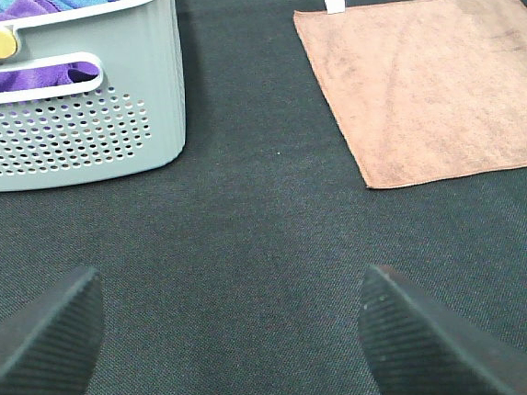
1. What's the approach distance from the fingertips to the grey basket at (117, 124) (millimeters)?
303 mm
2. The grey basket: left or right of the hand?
left
